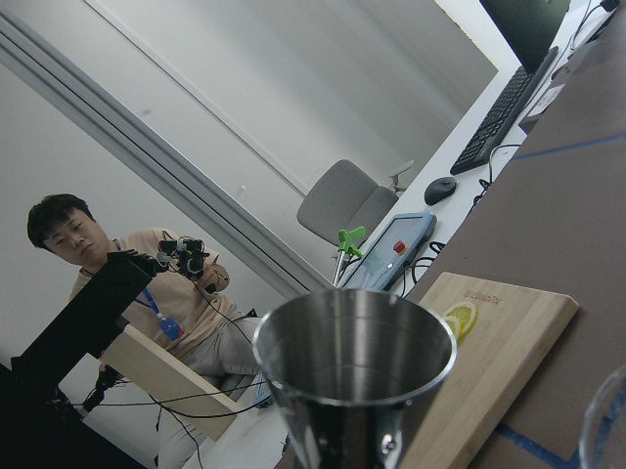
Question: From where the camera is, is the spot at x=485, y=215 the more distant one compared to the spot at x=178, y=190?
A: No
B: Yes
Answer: B

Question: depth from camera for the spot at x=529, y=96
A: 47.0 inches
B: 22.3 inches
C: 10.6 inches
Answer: A

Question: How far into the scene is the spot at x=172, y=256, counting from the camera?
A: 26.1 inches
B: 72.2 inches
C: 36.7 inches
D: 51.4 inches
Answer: D

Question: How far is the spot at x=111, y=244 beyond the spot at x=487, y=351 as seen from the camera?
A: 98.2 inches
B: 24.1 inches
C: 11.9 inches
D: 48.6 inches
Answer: D

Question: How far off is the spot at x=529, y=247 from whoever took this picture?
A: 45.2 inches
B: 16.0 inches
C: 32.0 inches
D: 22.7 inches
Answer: D

